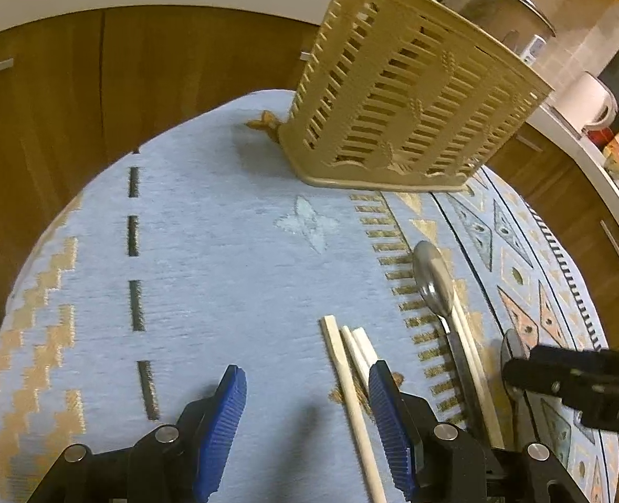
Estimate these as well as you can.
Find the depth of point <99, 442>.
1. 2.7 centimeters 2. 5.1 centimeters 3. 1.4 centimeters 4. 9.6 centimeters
4
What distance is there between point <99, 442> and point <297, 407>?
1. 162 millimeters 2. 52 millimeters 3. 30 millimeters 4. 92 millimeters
4
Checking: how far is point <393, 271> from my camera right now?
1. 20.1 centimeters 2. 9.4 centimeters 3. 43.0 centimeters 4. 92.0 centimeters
1
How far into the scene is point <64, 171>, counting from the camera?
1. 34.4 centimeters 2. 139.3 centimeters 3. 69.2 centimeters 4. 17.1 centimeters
1
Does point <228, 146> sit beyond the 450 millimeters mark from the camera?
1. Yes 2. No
2
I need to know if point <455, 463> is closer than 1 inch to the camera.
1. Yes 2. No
2
